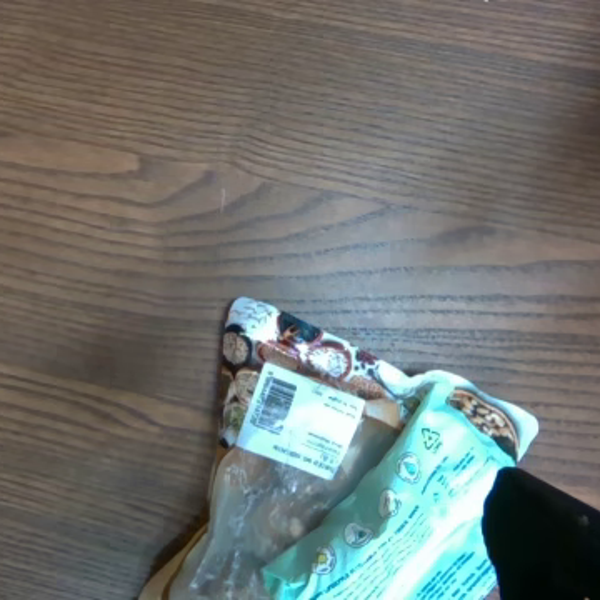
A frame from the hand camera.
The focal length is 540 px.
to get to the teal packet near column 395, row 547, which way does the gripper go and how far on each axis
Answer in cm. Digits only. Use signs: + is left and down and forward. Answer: [-7.3, 11.6, 8.4]
